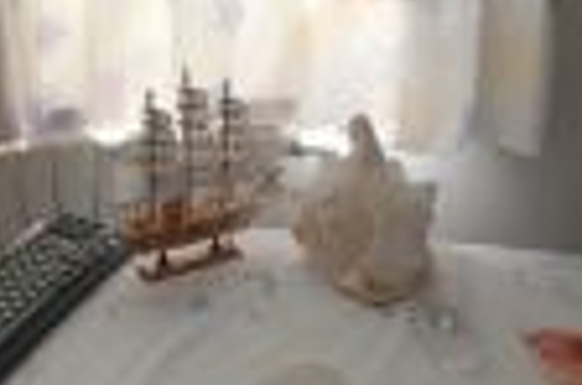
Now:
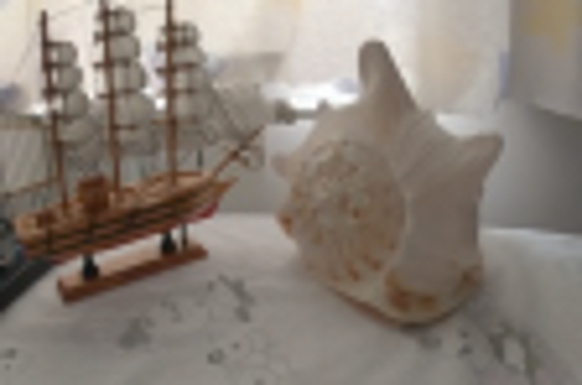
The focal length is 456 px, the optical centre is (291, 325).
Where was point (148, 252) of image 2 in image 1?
[203, 251]
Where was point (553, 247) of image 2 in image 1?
[494, 257]
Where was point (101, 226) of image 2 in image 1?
[177, 231]
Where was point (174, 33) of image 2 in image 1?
[228, 105]
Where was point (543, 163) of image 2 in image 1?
[502, 191]
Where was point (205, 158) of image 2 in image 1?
[244, 189]
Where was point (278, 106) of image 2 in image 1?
[291, 144]
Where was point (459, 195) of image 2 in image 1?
[410, 220]
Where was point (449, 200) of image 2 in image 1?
[403, 224]
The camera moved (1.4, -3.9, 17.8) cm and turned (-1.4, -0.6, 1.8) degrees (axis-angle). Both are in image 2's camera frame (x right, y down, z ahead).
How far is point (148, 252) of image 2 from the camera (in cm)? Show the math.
In image 1: (203, 251)
Lens distortion: too large to triangulate
Depth ≈ 37.1 cm
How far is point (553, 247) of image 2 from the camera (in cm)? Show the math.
In image 1: (494, 257)
Lens distortion: too large to triangulate
Depth ≈ 43.7 cm
